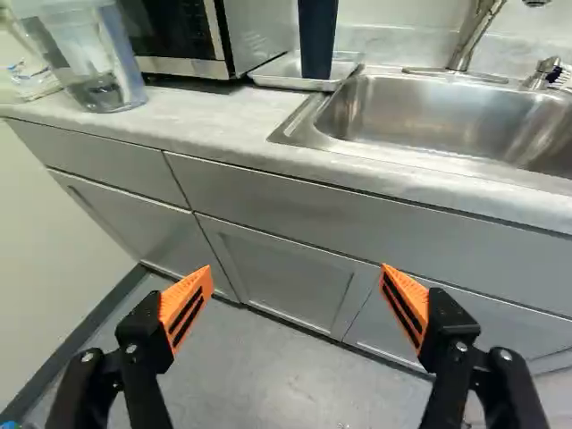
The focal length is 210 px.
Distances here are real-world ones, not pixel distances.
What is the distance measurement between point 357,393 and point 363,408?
0.159ft

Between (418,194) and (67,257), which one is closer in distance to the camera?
(418,194)

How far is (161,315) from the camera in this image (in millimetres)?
122

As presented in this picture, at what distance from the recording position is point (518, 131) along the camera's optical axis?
1.765ft

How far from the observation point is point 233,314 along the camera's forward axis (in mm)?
1025

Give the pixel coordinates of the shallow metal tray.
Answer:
(271, 76)

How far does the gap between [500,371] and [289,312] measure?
0.808 metres

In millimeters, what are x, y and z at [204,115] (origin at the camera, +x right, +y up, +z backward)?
(-174, 207, -413)

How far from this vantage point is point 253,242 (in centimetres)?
51.2

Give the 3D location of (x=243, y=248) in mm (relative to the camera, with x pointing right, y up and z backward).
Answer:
(-133, -67, -564)

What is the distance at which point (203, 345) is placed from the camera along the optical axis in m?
0.938

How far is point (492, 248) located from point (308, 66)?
1.696 ft

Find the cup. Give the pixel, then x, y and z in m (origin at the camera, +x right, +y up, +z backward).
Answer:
[318,38], at (0.053, 0.400, -0.460)

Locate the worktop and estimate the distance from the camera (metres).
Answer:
(214, 124), 0.385 metres

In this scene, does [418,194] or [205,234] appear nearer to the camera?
[418,194]

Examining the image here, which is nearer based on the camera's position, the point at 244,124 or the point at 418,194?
the point at 418,194

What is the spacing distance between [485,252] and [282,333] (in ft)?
2.846

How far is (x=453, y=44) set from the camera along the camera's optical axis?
57.5 cm

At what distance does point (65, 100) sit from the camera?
504mm

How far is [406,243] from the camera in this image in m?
0.339
